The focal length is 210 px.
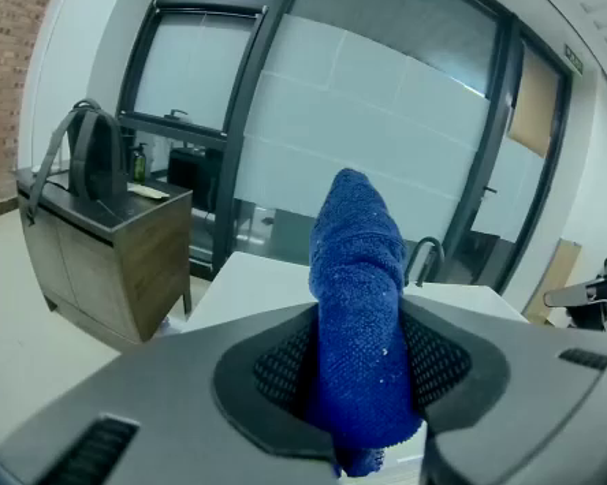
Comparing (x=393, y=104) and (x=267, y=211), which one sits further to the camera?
(x=267, y=211)

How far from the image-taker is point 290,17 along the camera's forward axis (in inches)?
29.12

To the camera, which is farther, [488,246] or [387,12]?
[488,246]

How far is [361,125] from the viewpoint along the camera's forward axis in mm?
974

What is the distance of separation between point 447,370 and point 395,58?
135.1 centimetres

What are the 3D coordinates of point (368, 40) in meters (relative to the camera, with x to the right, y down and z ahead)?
(0.296, -1.093, 0.755)

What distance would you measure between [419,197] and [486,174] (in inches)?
20.56

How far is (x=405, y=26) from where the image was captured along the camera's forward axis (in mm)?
683

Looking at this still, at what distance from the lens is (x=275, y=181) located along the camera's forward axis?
3.803 ft

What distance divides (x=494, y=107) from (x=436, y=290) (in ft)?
4.075

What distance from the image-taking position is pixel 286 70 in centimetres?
88.4

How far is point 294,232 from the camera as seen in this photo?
4.337 feet

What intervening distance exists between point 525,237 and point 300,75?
6.830 feet

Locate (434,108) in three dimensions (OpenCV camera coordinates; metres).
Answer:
(0.736, -0.770, 0.874)

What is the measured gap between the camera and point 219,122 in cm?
101.2

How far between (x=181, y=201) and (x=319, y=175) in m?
0.702

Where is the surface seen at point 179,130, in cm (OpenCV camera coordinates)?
(-72.2, -58.2, 101.2)

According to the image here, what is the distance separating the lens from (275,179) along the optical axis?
1.155 metres

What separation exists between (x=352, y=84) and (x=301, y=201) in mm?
728

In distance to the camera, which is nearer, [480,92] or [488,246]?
[480,92]

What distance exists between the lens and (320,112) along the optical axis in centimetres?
96.9
